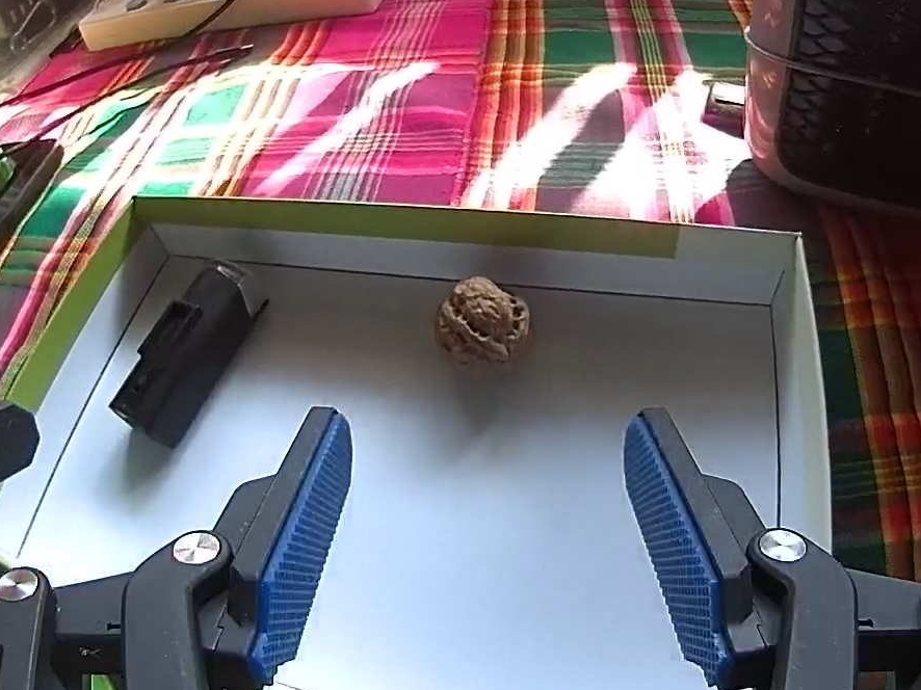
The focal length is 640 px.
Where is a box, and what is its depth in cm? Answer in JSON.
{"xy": [489, 612], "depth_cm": 14.8}
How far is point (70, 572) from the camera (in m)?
0.159
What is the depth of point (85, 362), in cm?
20.1
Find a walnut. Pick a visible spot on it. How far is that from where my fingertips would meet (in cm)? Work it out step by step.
Where the fingertips would meet: at (486, 438), depth ≈ 12.9 cm
Walnut: at (483, 321), depth ≈ 17.7 cm
Forward = object depth - fingertip depth = 17.7 - 12.9 = 4.8 cm
Right of the fingertips ≈ 0.0 cm
Down from the fingertips ≈ -2.0 cm
Total distance = √(forward² + right² + down²) = √(4.8² + 0.0² + (-2.0)²) = 5.2 cm
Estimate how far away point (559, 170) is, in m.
0.253
